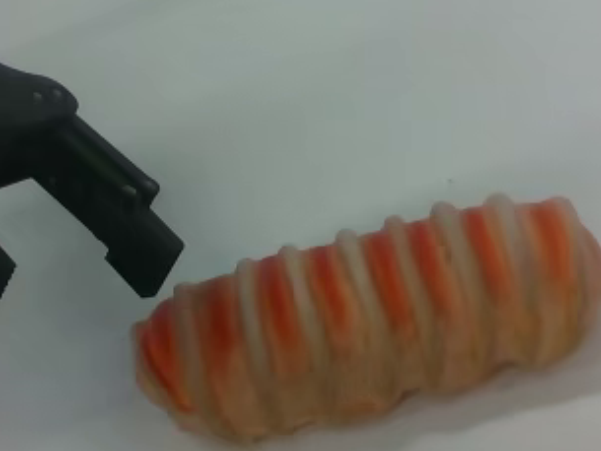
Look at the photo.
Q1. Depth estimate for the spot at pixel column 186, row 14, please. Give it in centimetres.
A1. Maybe 62 cm.

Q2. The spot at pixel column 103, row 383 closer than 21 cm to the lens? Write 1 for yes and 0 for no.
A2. 0

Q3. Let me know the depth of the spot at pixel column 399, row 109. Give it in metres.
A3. It's roughly 0.49 m from the lens.

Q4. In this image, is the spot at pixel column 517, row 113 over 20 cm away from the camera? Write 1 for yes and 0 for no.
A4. 1

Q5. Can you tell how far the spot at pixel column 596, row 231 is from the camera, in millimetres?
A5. Estimated at 402 mm.

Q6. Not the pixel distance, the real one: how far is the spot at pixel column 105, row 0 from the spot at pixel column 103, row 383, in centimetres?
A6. Roughly 33 cm in a straight line.

